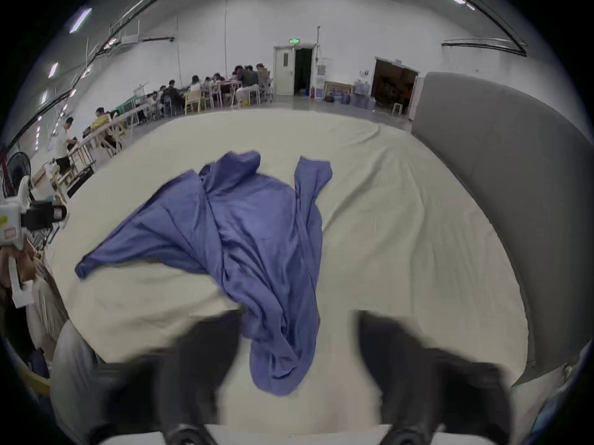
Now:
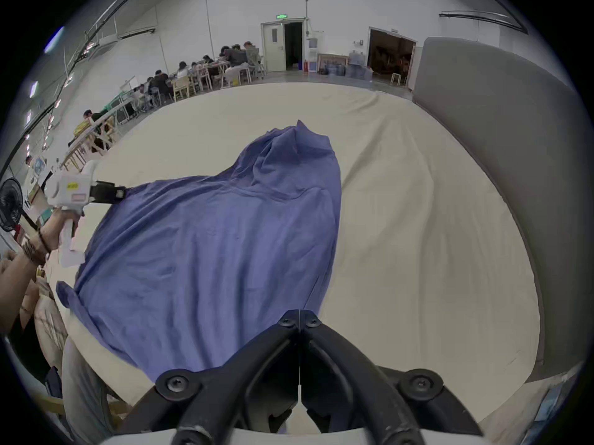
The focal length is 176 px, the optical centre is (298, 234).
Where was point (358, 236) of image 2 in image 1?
[358, 248]
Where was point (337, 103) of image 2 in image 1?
[342, 135]
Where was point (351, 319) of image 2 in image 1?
[353, 311]
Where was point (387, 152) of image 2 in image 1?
[384, 181]
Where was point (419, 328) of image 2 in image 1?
[409, 323]
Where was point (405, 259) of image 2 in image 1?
[396, 267]
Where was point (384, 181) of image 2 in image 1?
[380, 205]
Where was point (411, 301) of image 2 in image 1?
[402, 300]
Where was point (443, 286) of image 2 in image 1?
[429, 290]
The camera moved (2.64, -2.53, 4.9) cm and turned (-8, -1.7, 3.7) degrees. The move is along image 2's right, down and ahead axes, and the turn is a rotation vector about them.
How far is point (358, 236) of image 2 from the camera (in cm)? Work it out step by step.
Same point in image 1: (358, 248)
Lens distortion: small
With the camera's turn undone = (358, 248) rotated by (8, 1.7, -3.7) degrees = (364, 219)
Disparity in y = 219 - 236 = -17 px
Pixels from centre = 219 - 234 = -15 px
Depth = (focal length · move down - pixels from centre · move ahead) / disparity = (176 · (-2.53) - (-15) · 4.9) / (-17) = (-445.28 - (-73.5)) / (-17) = -371.78 / (-17) = 21.9 cm
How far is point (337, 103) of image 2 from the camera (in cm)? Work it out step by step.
Same point in image 1: (342, 135)
Lens distortion: too large to triangulate
Estimated depth ≈ 54.8 cm
